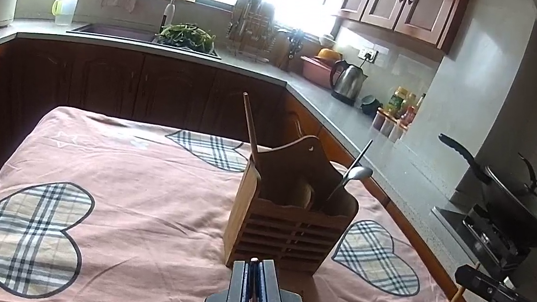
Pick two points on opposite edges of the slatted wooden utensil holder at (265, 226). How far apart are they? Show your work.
Physical span ~ 18.5 cm
Edges: (286, 269), (298, 139)
Apparent span = sqrt((298 - 286)**2 + (269 - 139)**2) = 131 px
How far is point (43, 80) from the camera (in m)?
1.131
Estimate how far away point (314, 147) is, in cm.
38.9
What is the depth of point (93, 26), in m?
1.359
